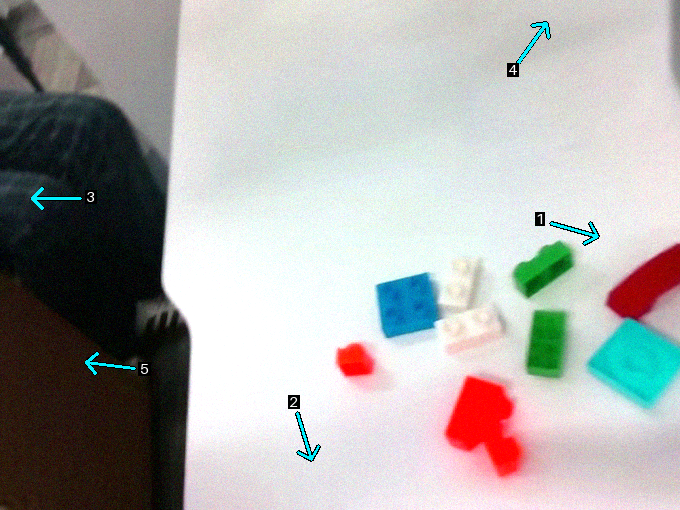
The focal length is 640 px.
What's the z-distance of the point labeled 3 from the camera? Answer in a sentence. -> In this image, the depth of the point labeled 3 is roughly 109.4 centimeters.
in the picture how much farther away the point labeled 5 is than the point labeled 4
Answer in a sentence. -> The additional distance from the camera to the point labeled 5, beyond the point labeled 4, is 63.7 centimeters.
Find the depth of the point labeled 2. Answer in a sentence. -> Measured from the camera, the point labeled 2 is 32.9 centimeters away.
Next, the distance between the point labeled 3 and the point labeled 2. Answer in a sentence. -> The vector from the point labeled 3 to the point labeled 2 has a length of 94.2 centimeters.
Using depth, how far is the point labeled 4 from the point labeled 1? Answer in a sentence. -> Measured point to point, the point labeled 4 and the point labeled 1 are 18.8 centimeters apart.
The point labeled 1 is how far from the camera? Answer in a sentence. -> The point labeled 1 appears at a camera distance of 34.7 centimeters.
